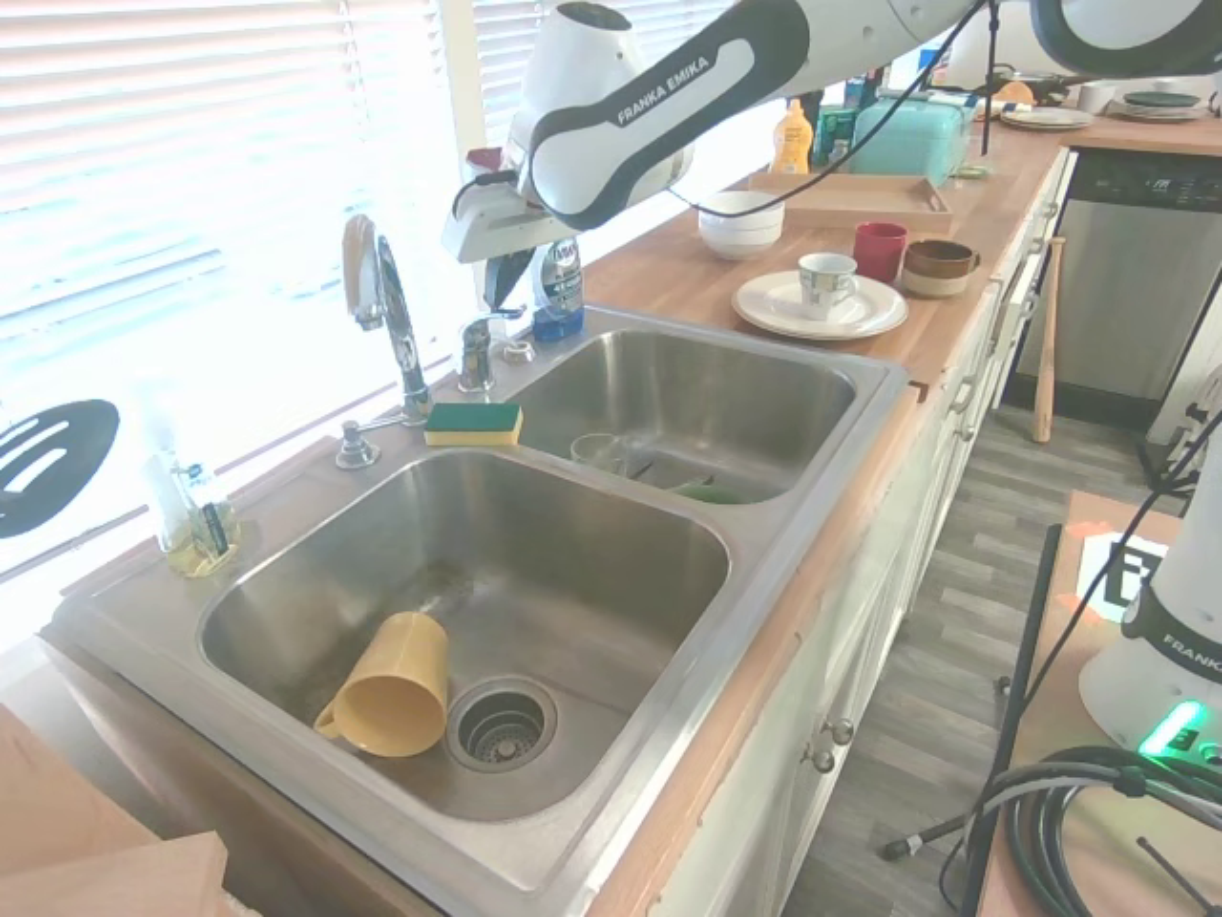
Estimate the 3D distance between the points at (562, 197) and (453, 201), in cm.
16.8
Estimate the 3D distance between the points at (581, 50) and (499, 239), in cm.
20.8
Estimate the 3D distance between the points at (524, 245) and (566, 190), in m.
0.21
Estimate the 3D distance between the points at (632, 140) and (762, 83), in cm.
10.7
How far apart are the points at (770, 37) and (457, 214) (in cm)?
34.9
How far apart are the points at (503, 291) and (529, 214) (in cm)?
11.2
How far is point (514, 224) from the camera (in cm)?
79.6
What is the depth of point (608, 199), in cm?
62.6
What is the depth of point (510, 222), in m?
0.79
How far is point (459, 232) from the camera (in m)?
0.76
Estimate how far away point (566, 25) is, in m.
0.66
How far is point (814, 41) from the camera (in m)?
0.53
